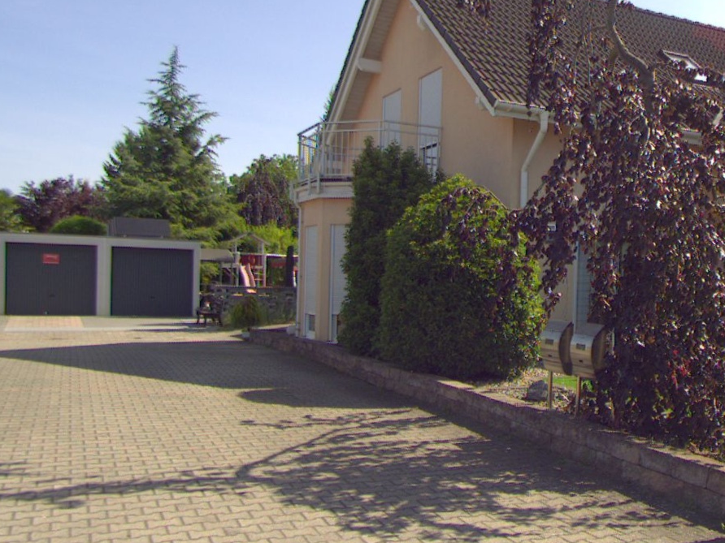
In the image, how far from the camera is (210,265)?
36563 mm

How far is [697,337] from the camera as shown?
612 centimetres

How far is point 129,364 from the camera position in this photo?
1171 cm

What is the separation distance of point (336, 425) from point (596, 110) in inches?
147

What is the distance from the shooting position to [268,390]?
9.71m

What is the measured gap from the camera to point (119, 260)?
1098 inches

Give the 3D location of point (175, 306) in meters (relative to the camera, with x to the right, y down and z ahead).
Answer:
(-6.26, 1.17, 28.49)

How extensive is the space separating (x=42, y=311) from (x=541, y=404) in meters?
22.1

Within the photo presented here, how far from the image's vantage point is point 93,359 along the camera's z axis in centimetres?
1213

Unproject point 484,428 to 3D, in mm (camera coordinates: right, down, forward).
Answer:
(1185, 1465, 7625)

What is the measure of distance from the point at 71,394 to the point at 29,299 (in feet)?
63.8

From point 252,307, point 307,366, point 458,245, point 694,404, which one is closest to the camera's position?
point 694,404

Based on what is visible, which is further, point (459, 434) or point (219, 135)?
point (219, 135)

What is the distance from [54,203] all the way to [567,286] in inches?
1544

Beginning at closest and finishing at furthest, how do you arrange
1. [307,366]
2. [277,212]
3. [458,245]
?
[458,245]
[307,366]
[277,212]

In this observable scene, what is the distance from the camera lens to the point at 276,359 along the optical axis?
13119 mm

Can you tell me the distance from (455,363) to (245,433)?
3.39 m

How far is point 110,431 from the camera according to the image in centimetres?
731

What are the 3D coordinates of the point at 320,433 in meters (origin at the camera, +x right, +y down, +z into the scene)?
(-0.37, 1.41, 7.36)

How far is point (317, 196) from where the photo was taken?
49.7 ft

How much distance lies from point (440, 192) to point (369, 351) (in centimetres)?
386

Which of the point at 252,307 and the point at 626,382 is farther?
the point at 252,307

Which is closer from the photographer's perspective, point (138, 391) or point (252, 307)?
point (138, 391)
